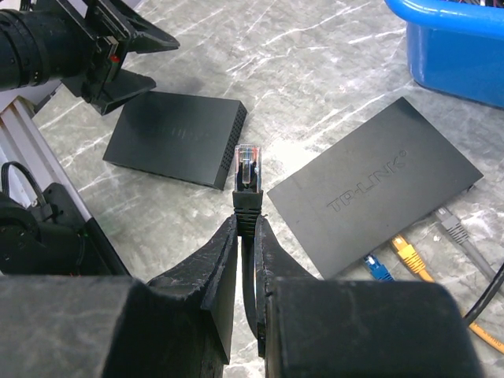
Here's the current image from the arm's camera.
### Going by the picture, should the TP-Link switch be shifted right or left to make it less off-centre?
Options: right | left
left

### To make the TP-Link switch as far from the camera as the network plug, which way would the TP-Link switch need to move, away from the camera or toward the camera?
Options: toward the camera | away from the camera
toward the camera

### In a depth map coloured red for near and blue for far, would the TP-Link switch be bluer than the network plug?
Options: yes | no
yes

### Which vertical edge of the frame is not the closest one to the TP-Link switch, left or right?
Options: right | left
left

